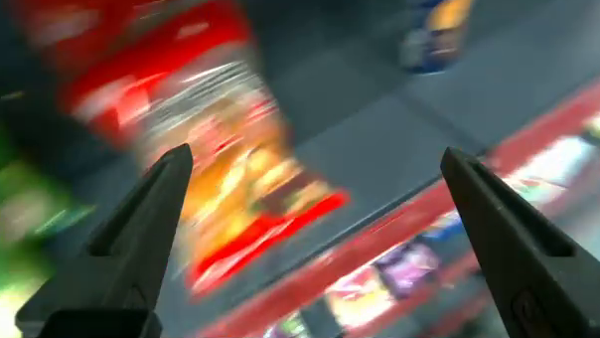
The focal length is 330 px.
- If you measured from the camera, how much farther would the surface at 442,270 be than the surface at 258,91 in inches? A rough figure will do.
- 13 in
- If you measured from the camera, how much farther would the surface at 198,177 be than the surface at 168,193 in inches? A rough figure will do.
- 8 in
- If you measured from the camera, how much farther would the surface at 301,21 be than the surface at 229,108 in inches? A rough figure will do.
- 6 in
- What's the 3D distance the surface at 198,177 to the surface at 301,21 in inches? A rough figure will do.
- 11 in
